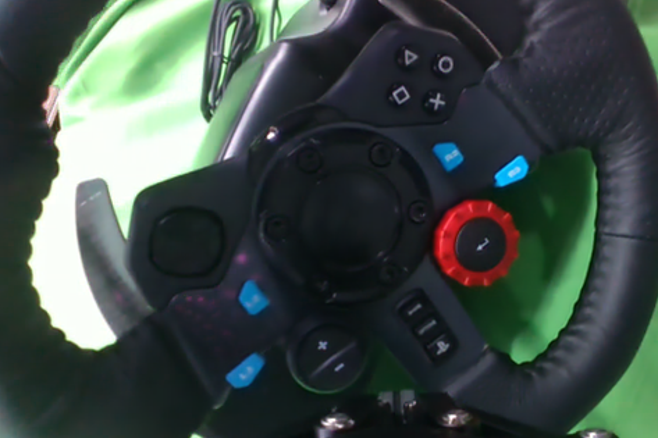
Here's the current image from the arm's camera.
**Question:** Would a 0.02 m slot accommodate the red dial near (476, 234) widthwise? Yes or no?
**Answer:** no

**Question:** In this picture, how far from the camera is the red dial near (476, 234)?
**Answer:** About 258 mm from the camera.

